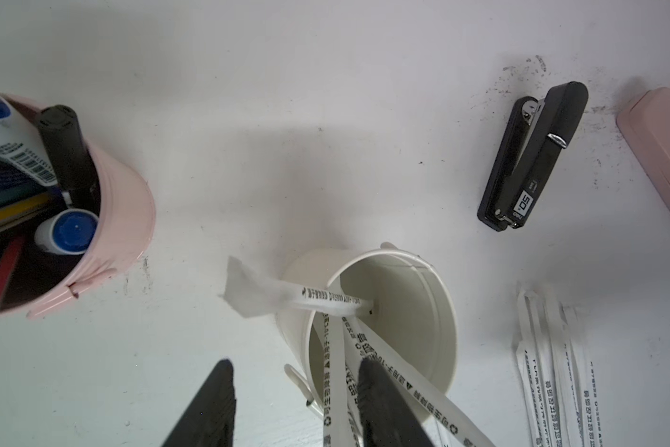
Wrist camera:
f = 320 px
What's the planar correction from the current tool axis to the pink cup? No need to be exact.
left: 0.10 m and up: 0.00 m
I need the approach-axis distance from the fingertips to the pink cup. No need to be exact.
0.09 m
